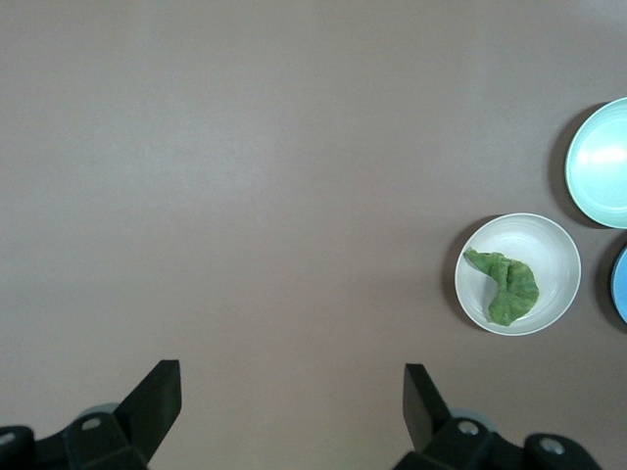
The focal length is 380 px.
The point at 401,218 sits 613 mm from the camera.
Relative to the camera, the point at 305,301 sits at a depth of 634 mm.
The distance from the camera to the point at 135,51 is 587 mm.
Seen from the camera, the point at 264,53 lies at a depth of 584 mm.
From the point at 305,301 to the point at 135,51 it is 478 mm.
